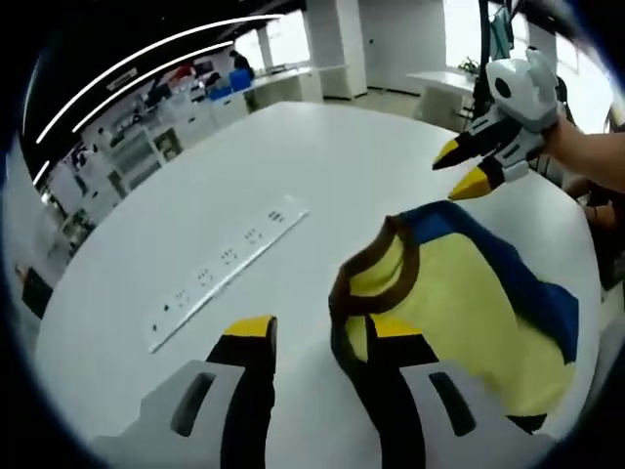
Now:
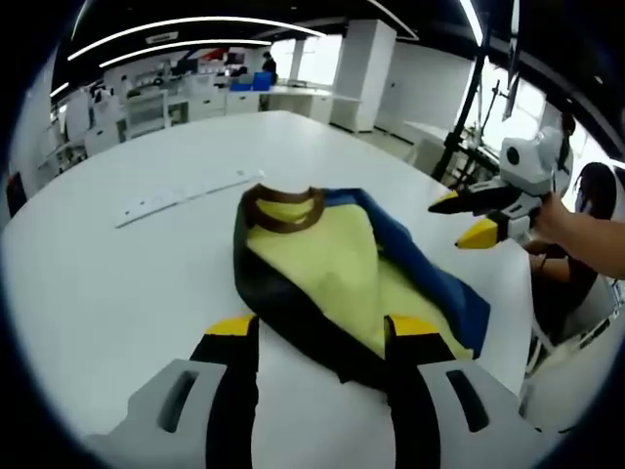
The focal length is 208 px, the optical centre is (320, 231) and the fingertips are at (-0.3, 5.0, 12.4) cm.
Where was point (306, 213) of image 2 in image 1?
[399, 262]
